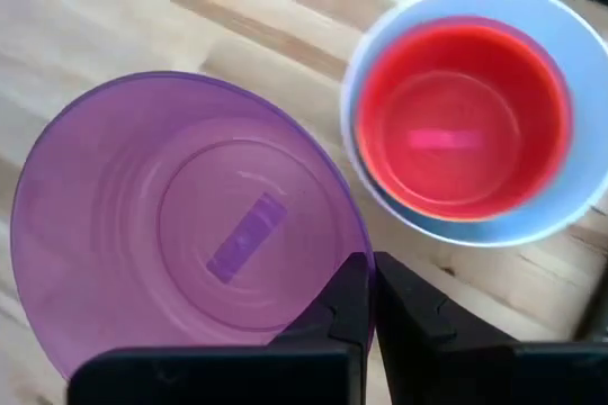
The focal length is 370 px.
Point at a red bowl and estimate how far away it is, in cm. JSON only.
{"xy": [463, 124], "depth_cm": 24.8}
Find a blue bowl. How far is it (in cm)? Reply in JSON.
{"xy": [543, 18], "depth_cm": 22.1}
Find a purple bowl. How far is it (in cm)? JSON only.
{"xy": [188, 226], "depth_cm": 13.7}
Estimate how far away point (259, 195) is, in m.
0.133
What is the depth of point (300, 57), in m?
0.293
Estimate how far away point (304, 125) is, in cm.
28.5
